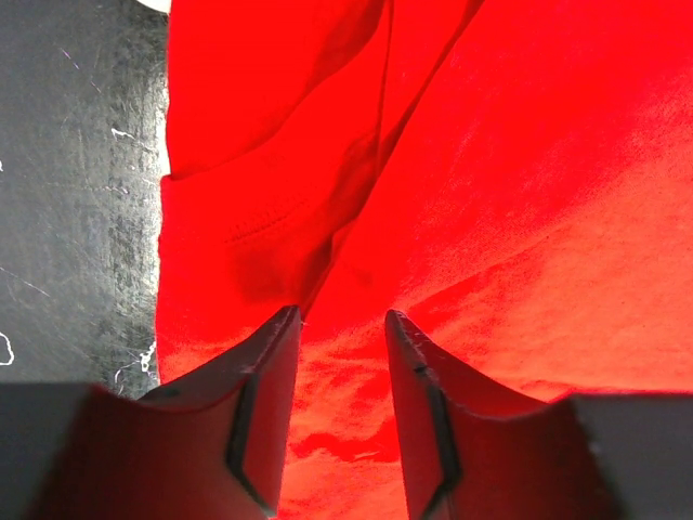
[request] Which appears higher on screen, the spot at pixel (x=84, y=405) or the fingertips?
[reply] the fingertips
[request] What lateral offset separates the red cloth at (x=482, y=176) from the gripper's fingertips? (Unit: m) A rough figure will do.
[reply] right 0.04
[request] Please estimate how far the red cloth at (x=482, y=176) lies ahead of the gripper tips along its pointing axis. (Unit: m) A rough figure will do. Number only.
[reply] 0.03
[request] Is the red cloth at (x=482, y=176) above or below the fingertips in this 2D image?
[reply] above
